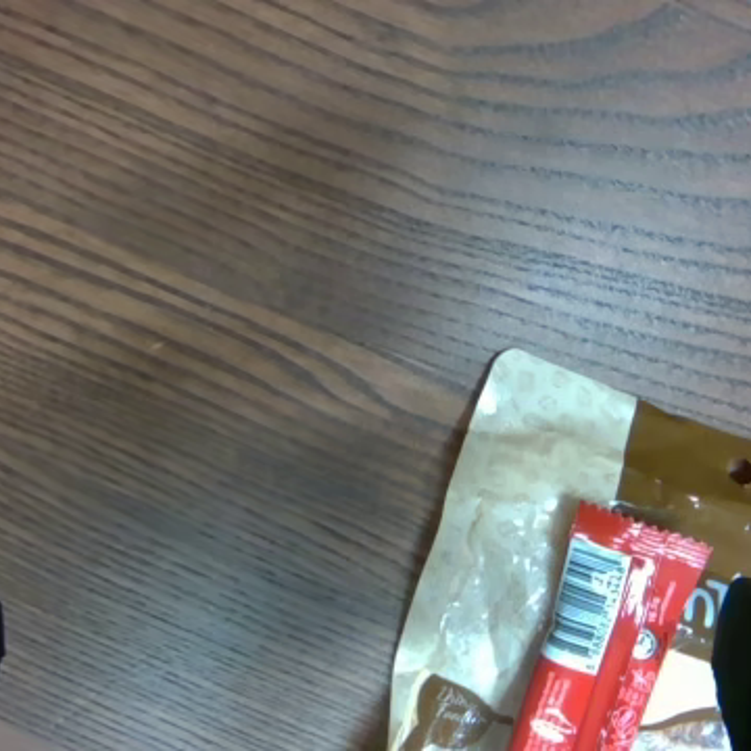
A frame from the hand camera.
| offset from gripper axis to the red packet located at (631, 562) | right 0.07 m, down 0.05 m |
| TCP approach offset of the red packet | 0.06 m |
